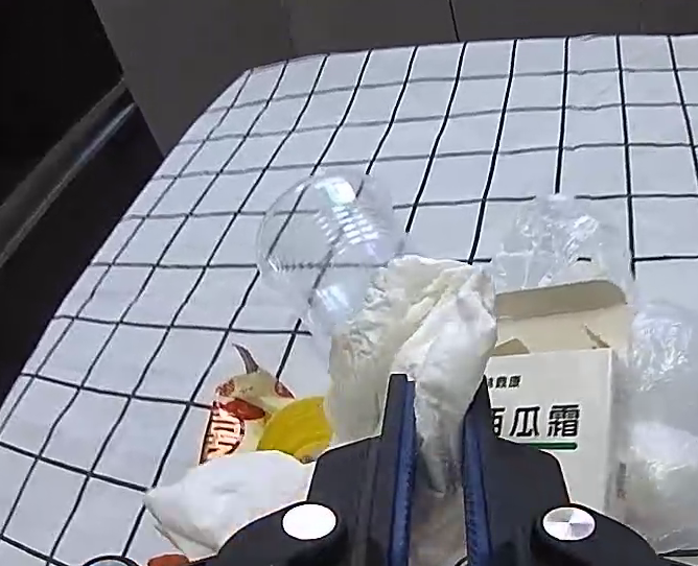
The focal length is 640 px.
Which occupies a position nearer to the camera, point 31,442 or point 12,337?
point 31,442

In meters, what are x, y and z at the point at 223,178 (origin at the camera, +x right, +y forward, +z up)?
(-0.090, 0.444, 0.073)

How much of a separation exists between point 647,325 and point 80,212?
29.63 inches

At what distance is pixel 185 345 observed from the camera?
32.8 cm

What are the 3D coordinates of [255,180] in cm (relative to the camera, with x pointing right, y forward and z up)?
(-6.3, 42.6, 6.8)

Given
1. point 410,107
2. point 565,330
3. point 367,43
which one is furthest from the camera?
point 367,43

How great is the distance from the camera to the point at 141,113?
89.5 cm

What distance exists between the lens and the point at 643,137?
13.32 inches

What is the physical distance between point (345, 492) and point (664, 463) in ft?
0.41

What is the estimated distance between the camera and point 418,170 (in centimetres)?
37.9

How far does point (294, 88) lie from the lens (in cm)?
50.6

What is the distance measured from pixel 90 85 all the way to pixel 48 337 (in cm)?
54.3

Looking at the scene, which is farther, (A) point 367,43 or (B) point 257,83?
(A) point 367,43

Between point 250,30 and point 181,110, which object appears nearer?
point 181,110

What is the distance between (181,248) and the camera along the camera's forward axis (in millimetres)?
395

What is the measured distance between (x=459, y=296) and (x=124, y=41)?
863mm

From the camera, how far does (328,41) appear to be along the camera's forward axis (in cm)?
127.2

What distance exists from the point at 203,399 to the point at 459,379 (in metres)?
0.20

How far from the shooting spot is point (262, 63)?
3.933ft

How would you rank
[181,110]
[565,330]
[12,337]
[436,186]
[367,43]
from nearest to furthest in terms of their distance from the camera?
[565,330] → [436,186] → [12,337] → [181,110] → [367,43]

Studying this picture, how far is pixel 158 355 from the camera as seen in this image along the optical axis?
32.9 cm

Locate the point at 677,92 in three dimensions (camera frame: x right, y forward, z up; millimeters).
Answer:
(210, 363, 123)

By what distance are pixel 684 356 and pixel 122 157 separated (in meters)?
0.82
